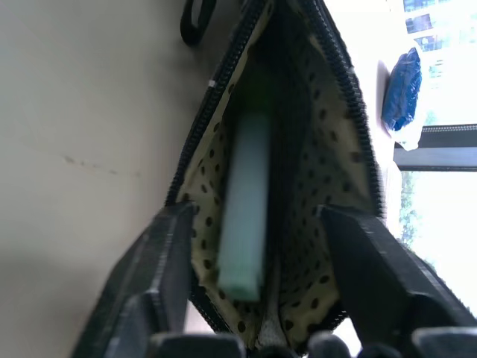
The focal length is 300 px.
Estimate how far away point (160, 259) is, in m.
0.065
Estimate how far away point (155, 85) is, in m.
0.118
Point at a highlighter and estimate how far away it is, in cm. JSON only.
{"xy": [250, 163], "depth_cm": 13.1}
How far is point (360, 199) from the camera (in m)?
0.102
